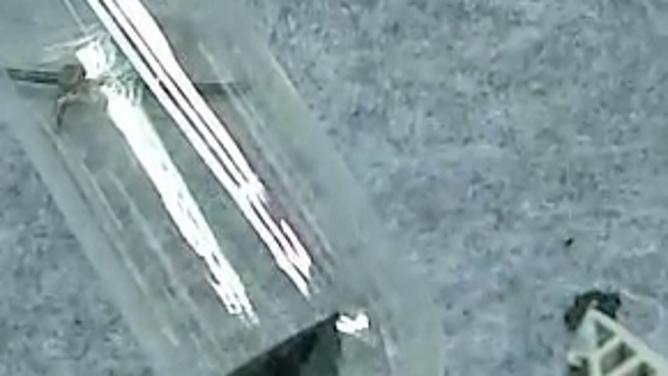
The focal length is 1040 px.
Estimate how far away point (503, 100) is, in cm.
18.1
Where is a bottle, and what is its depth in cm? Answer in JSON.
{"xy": [215, 206], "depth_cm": 18.5}
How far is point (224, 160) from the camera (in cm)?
18.6
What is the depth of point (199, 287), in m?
0.184
